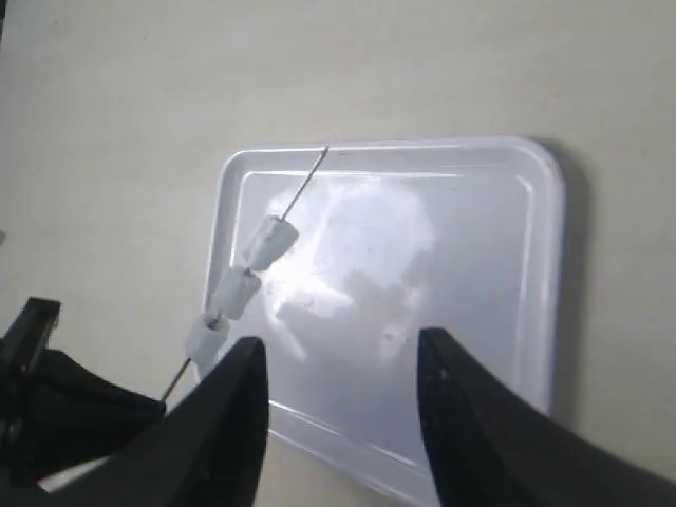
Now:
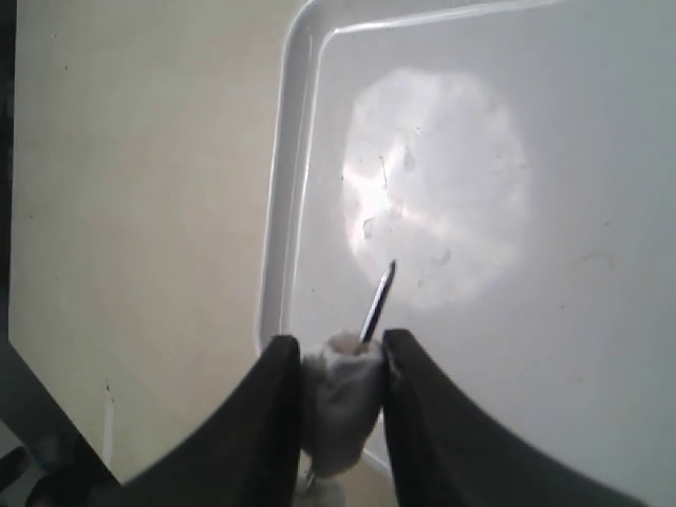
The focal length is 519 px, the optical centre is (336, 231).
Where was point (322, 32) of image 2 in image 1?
[243, 171]
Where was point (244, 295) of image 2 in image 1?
[183, 338]
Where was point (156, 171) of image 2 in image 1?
[119, 251]
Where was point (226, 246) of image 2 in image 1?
[172, 305]
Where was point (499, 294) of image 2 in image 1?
[332, 321]
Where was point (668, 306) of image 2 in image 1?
[399, 320]
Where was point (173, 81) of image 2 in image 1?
[138, 188]
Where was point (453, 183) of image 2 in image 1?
[312, 261]
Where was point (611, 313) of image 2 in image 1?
[378, 326]
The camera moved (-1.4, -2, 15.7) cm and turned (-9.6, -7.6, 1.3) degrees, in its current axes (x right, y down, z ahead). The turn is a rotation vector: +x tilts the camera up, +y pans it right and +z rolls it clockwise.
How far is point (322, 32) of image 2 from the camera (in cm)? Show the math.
Match in image 1: (243, 171)
Lens distortion: small
Without the rotation = (243, 171) rotated by (9.6, 7.6, -1.3) degrees = (309, 83)
Parallax in y = 83 - 32 = 51 px
Pixels from centre = 83 - 231 = -148 px
Depth = (focal length * move down - pixels from centre * move ahead) / parallax = (519 * (-2) - (-148) * 15.7) / 51 = (-1038 - (-2323.6)) / 51 = 1285.6 / 51 = 25.2 cm
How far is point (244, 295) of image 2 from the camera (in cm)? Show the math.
Match in image 1: (183, 338)
Lens distortion: small
Without the rotation = (183, 338) rotated by (9.6, 7.6, -1.3) degrees = (259, 250)
Parallax in y = 250 - 295 = -45 px
Pixels from centre = 250 - 231 = 19 px
Depth = (focal length * move down - pixels from centre * move ahead) / parallax = (519 * (-2) - 19 * 15.7) / (-45) = (-1038 - 298.3) / (-45) = -1336.3 / (-45) = 29.7 cm
